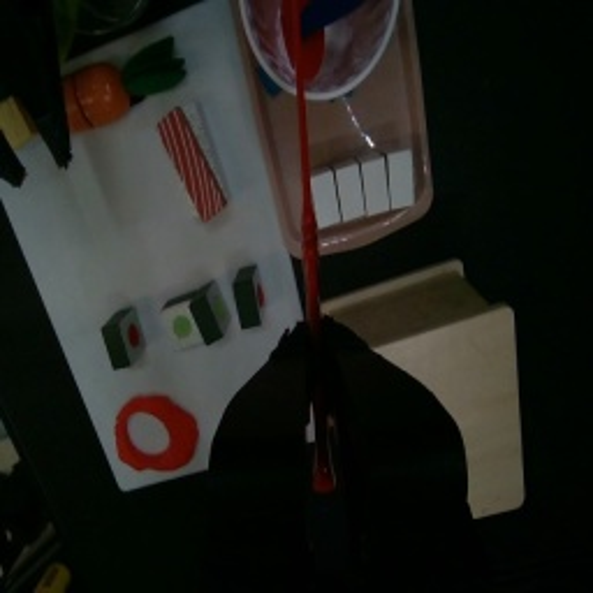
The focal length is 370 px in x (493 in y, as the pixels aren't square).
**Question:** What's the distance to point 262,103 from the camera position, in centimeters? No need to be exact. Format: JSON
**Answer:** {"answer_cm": 33}

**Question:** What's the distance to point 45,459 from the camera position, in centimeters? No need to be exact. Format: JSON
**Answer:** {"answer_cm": 45}

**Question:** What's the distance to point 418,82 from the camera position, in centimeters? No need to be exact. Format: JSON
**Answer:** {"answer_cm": 32}

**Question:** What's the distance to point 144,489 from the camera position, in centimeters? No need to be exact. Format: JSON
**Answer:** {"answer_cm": 45}

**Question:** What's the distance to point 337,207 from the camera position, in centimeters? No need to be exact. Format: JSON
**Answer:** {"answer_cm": 33}

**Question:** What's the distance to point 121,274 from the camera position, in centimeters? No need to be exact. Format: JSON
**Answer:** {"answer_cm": 38}

